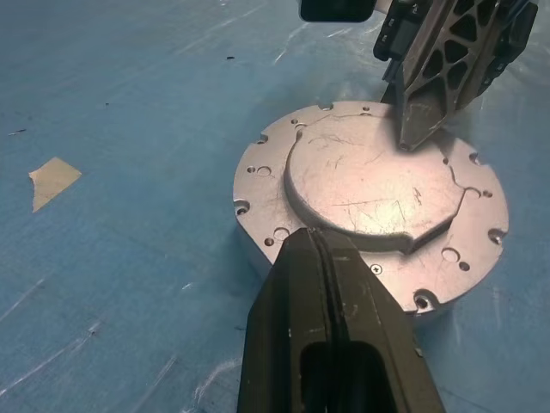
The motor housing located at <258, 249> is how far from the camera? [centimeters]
Maybe 10.9 centimeters.
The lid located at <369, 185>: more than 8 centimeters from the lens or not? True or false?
True.
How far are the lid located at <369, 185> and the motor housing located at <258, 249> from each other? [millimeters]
Around 43 millimeters, point to point.
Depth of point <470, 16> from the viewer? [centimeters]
It's about 13.0 centimeters away.
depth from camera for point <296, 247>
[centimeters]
About 8.3 centimeters.
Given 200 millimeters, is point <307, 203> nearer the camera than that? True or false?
True.
